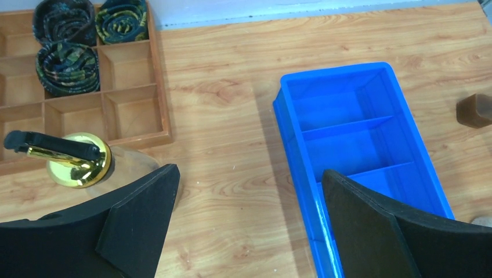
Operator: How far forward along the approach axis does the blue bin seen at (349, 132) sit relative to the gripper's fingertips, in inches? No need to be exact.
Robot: 9in
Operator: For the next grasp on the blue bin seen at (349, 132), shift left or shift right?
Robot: Right
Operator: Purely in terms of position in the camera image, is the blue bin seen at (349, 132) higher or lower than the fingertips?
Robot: Higher
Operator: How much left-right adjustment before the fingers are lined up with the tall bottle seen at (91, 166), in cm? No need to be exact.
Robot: 10cm to the left
